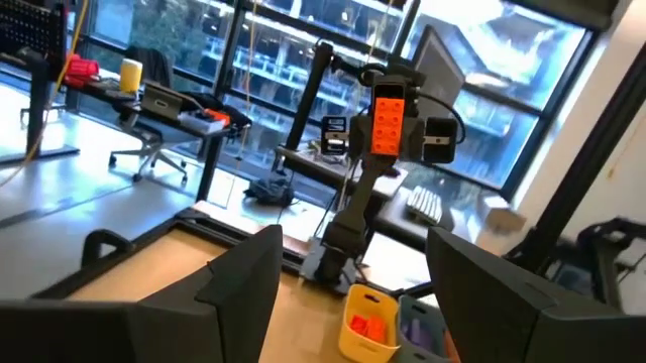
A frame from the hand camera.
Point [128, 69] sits 2.09 m from the camera.
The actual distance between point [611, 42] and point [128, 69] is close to 3.73 m.
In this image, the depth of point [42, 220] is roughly 1.94 m.
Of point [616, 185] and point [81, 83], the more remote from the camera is point [616, 185].
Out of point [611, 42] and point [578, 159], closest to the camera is point [578, 159].
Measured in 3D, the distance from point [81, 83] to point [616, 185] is 4.09 m.
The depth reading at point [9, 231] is 1.76 m.
